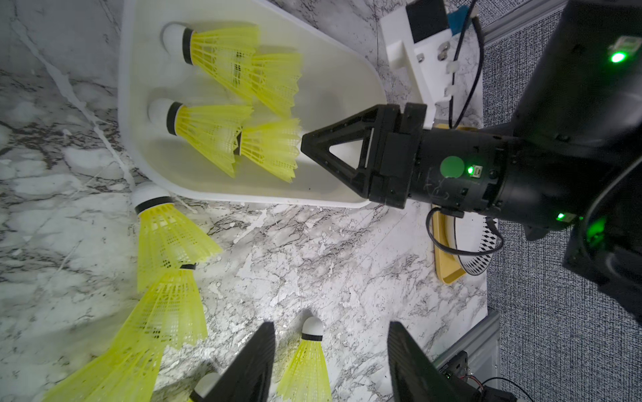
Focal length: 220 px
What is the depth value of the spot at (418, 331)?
It's 42.7 centimeters away.

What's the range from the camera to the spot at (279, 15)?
21.0 centimeters from the camera.

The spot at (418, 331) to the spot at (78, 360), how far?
About 46.0 centimeters, straight-line.

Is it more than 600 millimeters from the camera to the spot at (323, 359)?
No.

